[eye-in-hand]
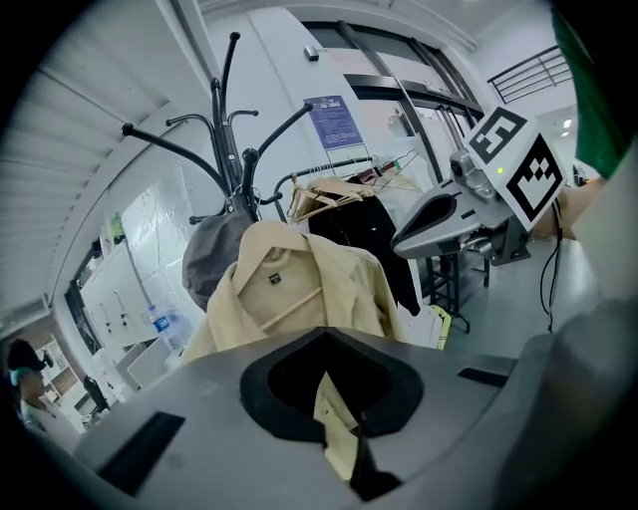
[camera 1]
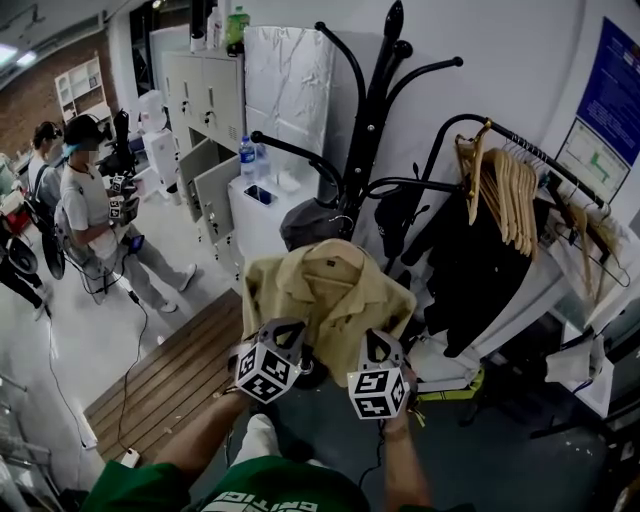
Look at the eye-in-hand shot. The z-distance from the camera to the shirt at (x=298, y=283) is 0.256 m.
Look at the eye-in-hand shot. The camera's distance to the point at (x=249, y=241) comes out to 0.212 m.
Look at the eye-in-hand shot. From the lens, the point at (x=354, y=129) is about 0.868 m away.
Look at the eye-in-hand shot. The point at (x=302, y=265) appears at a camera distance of 0.265 m.
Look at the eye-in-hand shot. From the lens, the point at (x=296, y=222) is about 0.884 m away.
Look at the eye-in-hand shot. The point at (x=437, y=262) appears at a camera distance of 1.406 m.
